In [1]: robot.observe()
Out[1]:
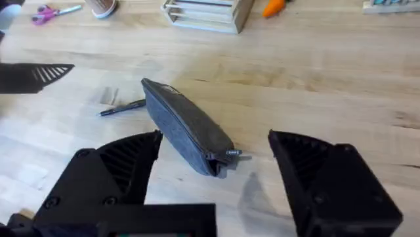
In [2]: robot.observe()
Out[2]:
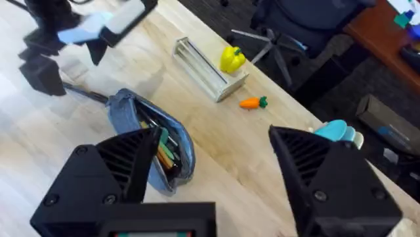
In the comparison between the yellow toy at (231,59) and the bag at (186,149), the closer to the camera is the bag.
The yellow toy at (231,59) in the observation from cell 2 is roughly 6 cm across.
